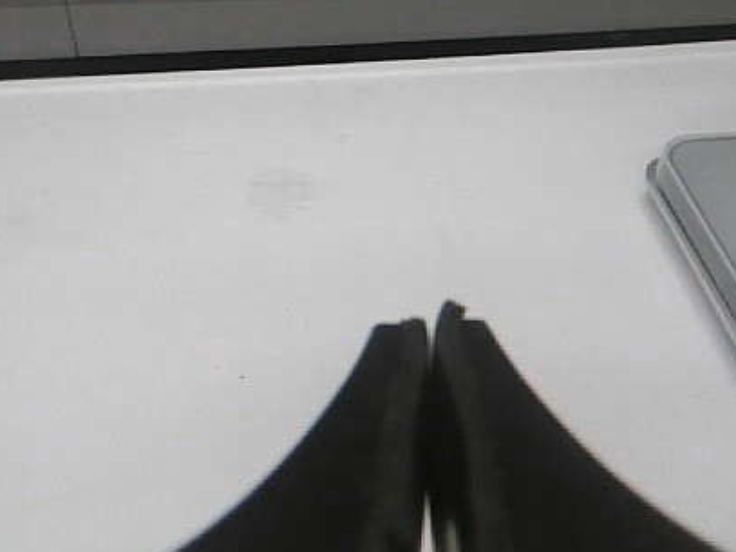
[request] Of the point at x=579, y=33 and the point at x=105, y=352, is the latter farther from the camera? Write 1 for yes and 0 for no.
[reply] 0
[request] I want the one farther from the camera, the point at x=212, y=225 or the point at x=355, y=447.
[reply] the point at x=212, y=225
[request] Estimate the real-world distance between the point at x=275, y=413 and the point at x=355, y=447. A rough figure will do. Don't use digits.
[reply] thirty centimetres
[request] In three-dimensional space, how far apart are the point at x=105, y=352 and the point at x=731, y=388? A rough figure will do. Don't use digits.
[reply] twenty-seven centimetres
